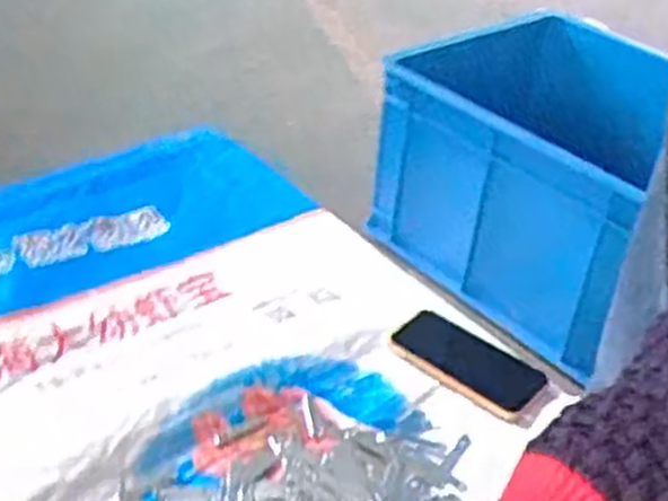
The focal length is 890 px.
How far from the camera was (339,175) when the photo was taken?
124.1 centimetres

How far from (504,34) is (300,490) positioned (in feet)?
1.860

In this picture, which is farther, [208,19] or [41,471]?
[208,19]

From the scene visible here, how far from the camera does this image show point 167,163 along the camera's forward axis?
1093 millimetres

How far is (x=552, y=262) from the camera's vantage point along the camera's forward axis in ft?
2.841

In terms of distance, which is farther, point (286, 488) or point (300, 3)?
point (300, 3)

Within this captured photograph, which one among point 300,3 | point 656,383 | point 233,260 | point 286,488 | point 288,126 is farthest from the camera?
point 300,3

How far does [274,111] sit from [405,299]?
461mm

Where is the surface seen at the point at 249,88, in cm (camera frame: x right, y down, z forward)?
(-12.2, -23.5, 128.8)

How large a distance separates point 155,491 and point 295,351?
0.222m

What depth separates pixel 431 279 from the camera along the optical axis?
0.954 metres

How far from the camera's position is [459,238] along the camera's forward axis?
0.923 m

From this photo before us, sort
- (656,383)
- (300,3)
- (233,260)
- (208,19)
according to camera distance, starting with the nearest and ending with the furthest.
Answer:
(656,383), (233,260), (208,19), (300,3)

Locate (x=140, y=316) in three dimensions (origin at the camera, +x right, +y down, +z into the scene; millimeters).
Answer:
(-193, 66, 883)

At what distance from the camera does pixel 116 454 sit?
73.2 cm

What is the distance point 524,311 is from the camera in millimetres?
892

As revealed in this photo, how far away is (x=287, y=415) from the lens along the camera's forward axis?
0.781 m

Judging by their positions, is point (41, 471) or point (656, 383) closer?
point (656, 383)

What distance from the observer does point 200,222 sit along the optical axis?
3.388 feet

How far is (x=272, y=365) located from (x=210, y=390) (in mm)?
66

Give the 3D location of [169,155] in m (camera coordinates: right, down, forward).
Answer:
(-0.206, -0.120, 1.112)

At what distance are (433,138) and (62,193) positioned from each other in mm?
437

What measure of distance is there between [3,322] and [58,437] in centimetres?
15.0
